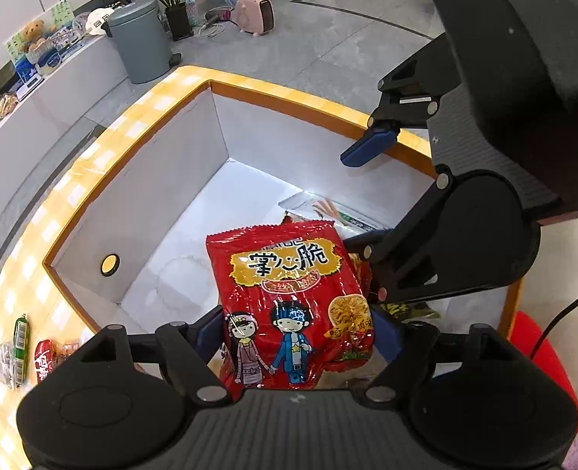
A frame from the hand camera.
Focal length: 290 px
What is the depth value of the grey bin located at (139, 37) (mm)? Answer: Along the camera's viewing axis, the grey bin located at (139, 37) is 882 mm out.
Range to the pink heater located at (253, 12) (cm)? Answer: The z-distance from the camera to the pink heater located at (253, 12) is 110.5 cm.
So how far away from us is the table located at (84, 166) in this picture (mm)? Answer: The distance between the lens and the table located at (84, 166) is 331 mm.
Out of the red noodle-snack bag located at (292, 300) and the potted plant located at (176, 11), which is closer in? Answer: The red noodle-snack bag located at (292, 300) and the potted plant located at (176, 11) differ in depth, and the closer of them is the red noodle-snack bag.
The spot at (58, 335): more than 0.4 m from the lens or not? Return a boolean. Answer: False
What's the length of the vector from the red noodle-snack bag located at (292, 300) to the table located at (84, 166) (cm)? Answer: The distance of the red noodle-snack bag located at (292, 300) from the table located at (84, 166) is about 38.4 cm.
